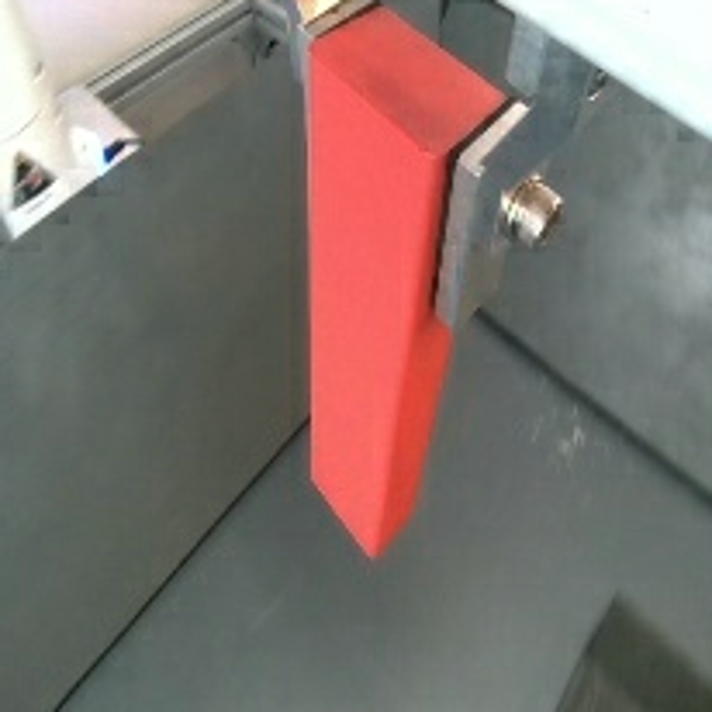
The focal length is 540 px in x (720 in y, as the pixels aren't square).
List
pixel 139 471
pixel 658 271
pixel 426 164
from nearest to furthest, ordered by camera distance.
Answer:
pixel 426 164 → pixel 139 471 → pixel 658 271

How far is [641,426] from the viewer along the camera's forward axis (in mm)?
445

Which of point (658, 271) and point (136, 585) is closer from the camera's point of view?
point (136, 585)

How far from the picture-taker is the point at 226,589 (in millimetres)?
410

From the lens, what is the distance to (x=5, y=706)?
0.353 m

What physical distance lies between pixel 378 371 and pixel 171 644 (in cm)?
31.2

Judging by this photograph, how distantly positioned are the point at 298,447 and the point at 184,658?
14.8 centimetres

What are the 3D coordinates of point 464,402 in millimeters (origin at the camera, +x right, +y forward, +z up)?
(97, 481, -31)

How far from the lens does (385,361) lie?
153 mm

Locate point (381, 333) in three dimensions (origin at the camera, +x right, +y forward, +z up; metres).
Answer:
(0.007, 0.148, 0.005)

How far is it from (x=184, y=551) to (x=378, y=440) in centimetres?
29.0

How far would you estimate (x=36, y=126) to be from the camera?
1.465ft

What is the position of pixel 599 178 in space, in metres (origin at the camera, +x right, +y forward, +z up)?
(0.213, 0.465, 0.117)

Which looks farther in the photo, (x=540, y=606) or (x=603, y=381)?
(x=603, y=381)

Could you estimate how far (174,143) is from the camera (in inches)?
15.86

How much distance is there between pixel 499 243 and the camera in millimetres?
123

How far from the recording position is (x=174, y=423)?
0.409 m

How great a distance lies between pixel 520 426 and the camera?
1.536ft

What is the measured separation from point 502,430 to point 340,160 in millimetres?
373

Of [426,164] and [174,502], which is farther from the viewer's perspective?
[174,502]

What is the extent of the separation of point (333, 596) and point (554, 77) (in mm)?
359

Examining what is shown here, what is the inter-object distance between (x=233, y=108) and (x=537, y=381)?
0.316 m

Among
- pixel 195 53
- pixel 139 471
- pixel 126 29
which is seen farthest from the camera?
pixel 195 53
